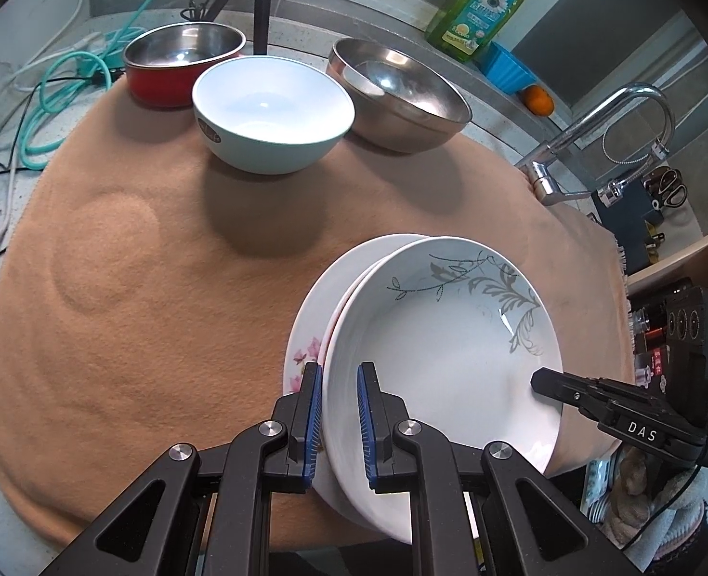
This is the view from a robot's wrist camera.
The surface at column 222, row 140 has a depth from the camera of 14.1 cm.
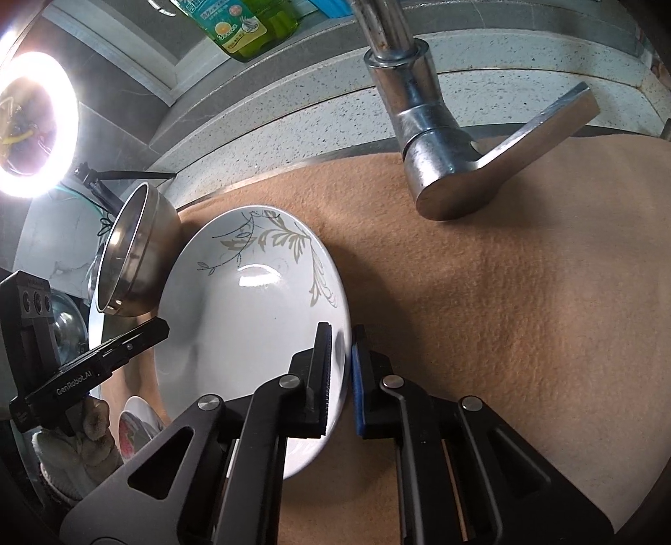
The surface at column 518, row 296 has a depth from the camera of 10.2 cm.
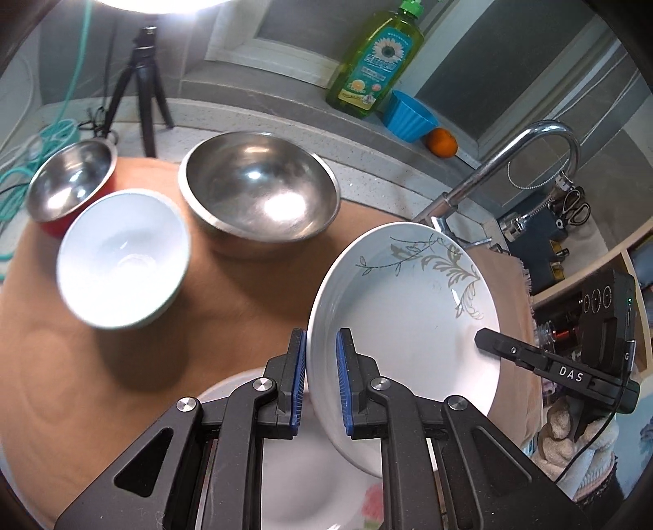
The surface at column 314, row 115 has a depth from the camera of 35.7 cm.
